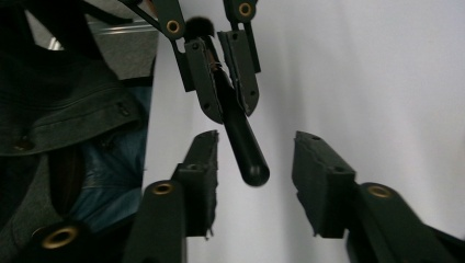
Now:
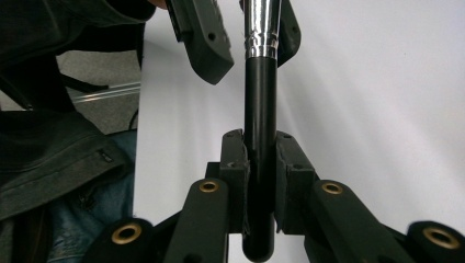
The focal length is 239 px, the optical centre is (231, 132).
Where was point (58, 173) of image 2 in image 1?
[84, 120]
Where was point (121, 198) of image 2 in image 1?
[136, 145]
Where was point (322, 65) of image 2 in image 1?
[337, 48]
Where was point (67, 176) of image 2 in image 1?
[91, 124]
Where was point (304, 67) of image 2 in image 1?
[318, 48]
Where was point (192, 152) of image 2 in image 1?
[196, 122]
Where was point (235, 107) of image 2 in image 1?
hidden
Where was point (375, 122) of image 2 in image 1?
[370, 118]
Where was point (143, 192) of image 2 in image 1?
[151, 151]
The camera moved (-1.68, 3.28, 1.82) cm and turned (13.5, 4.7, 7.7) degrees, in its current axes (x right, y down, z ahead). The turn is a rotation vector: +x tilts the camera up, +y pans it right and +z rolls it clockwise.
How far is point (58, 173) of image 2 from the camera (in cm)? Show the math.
Same point in image 1: (84, 120)
Lens distortion: small
Corrected for the turn = (84, 120) rotated by (-13.5, -4.7, -7.7) degrees = (55, 201)
Shift in y = 201 - 173 = 28 px
Pixels from centre = 201 - 132 = 69 px
Depth = (focal length × move down - pixels from centre × move ahead) / shift = (239 × 3.28 - 69 × 1.82) / 28 = (783.92 - 125.58) / 28 = 658.34 / 28 = 23.5 cm
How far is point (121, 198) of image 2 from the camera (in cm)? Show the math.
Same point in image 1: (136, 145)
Lens distortion: small
Corrected for the turn = (136, 145) rotated by (-13.5, -4.7, -7.7) degrees = (114, 220)
Shift in y = 220 - 198 = 22 px
Pixels from centre = 220 - 132 = 88 px
Depth = (focal length × move down - pixels from centre × move ahead) / shift = (239 × 3.28 - 88 × 1.82) / 22 = (783.92 - 160.16) / 22 = 623.76 / 22 = 28.4 cm
